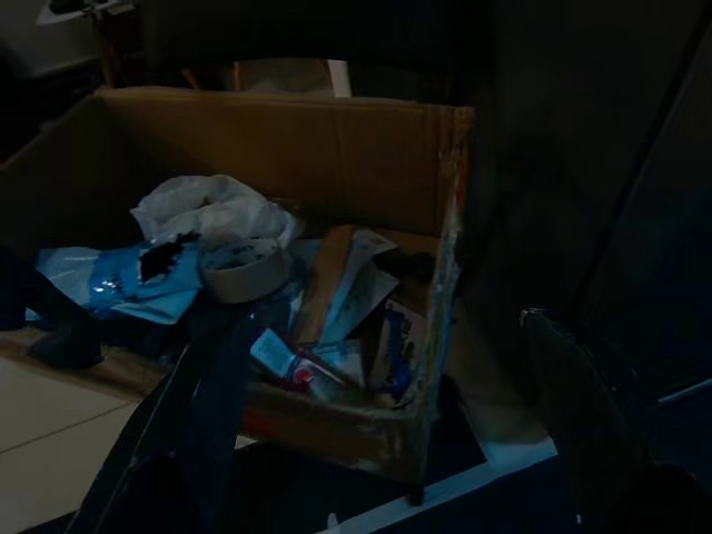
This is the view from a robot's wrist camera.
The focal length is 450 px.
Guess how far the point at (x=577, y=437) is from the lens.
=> Roughly 8.2 cm
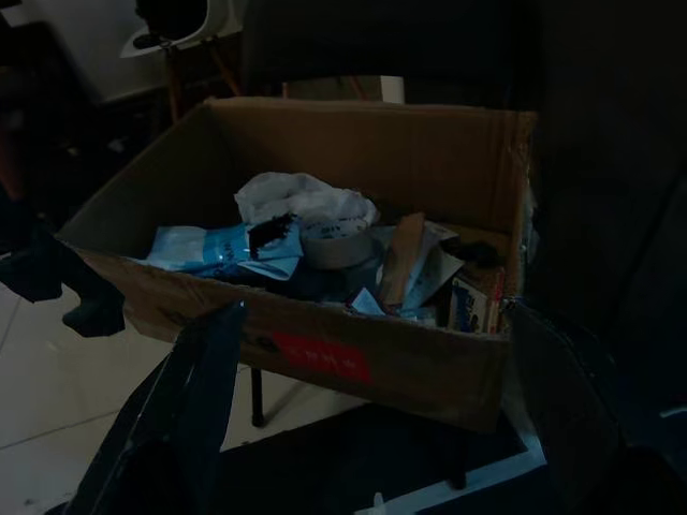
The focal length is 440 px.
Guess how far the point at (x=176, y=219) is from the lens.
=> Roughly 63.5 cm
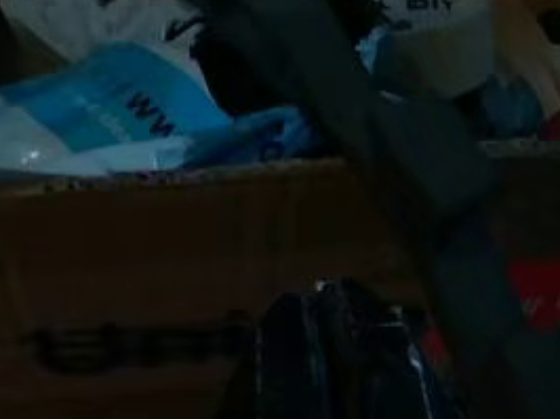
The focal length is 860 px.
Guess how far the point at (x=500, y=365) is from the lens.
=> Roughly 19.4 cm
